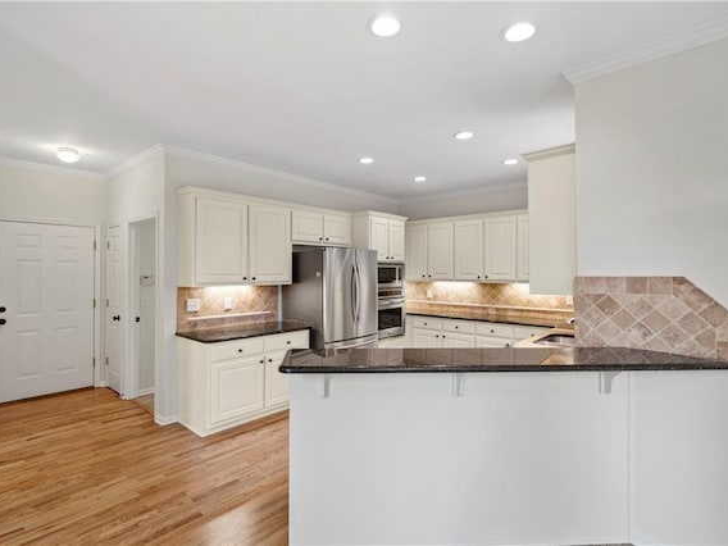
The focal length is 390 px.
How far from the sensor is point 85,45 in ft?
6.68

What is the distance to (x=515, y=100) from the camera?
8.82ft

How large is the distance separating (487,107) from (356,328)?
9.25 ft

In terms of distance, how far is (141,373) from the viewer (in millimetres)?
4559

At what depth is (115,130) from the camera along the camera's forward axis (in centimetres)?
330

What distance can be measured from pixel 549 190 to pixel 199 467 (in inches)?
125

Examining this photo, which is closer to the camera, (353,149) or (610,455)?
(610,455)

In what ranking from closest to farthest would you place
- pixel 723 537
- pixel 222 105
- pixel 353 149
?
pixel 723 537 < pixel 222 105 < pixel 353 149

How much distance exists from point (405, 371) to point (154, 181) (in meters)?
3.39

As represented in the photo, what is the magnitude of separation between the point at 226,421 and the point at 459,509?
7.90ft

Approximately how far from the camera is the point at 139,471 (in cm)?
285

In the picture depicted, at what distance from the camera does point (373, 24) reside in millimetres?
1848

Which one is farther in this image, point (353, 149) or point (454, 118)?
point (353, 149)

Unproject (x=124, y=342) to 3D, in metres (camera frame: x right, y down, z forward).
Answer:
(-2.70, 0.79, 4.41)

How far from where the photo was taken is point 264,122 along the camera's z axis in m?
3.10

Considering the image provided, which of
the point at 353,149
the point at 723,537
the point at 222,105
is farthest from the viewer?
the point at 353,149

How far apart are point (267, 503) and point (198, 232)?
2.38 m

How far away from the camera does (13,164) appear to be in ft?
13.8

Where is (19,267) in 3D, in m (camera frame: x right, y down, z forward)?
(-3.77, -0.06, 4.29)

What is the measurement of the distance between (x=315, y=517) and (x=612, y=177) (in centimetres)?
236

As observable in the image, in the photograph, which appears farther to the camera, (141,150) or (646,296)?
(141,150)

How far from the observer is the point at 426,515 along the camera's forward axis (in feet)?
6.29

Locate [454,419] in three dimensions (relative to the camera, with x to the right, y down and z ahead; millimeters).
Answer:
(449, 729, 1937)
